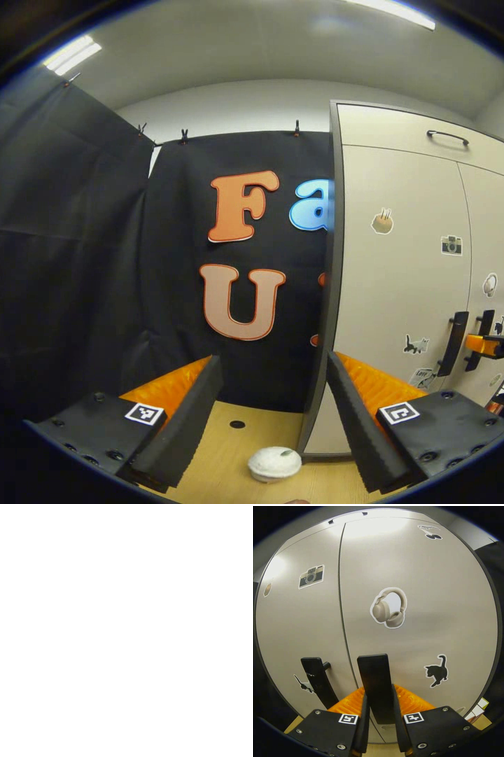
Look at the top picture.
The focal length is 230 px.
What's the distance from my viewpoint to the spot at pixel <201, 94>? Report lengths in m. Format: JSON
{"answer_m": 1.466}
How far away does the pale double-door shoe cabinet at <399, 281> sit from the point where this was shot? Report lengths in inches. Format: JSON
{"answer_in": 12.1}
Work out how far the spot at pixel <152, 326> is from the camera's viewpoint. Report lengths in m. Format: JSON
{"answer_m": 0.816}
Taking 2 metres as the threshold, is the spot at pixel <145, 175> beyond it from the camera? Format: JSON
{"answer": false}
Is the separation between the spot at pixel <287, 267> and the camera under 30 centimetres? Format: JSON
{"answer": false}
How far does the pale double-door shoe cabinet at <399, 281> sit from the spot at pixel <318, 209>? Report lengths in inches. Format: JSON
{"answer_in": 21.5}
